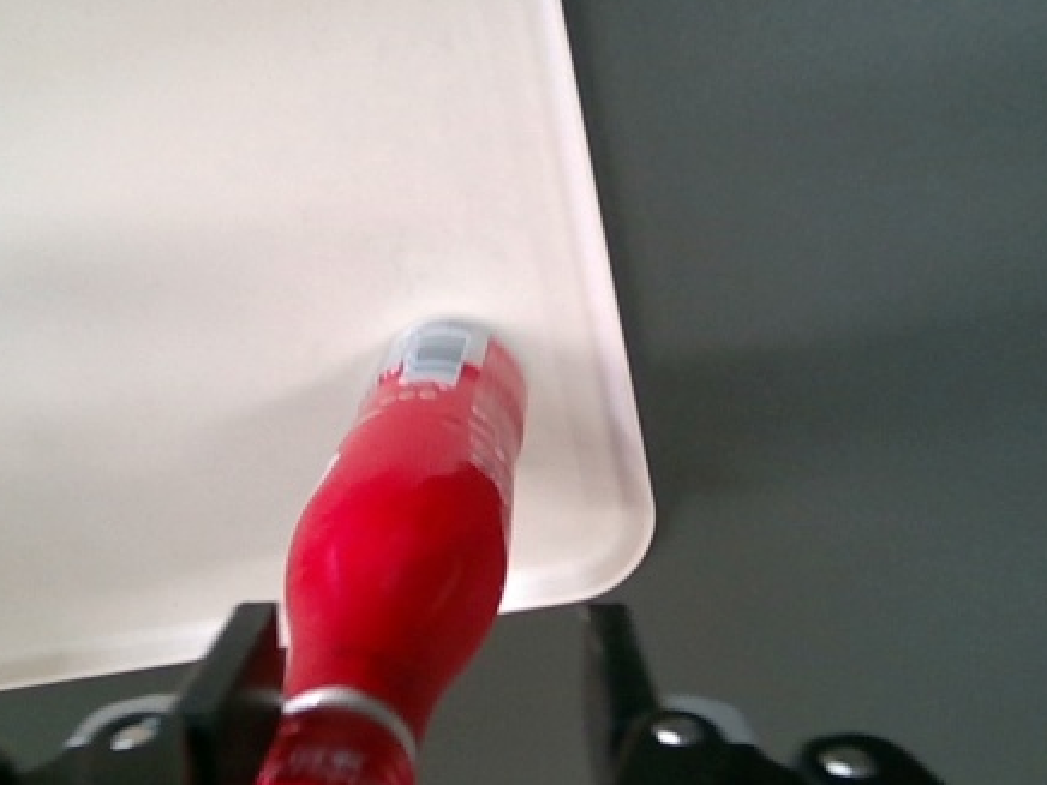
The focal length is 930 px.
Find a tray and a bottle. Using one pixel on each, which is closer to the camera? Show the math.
Tray: pixel (133, 162), depth ≈ 29.7 cm
Bottle: pixel (407, 560), depth ≈ 17.5 cm
Comparison: 17.5 < 29.7
Closer: bottle
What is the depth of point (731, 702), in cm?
35.5
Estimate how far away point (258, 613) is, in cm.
14.5
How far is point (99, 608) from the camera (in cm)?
35.0
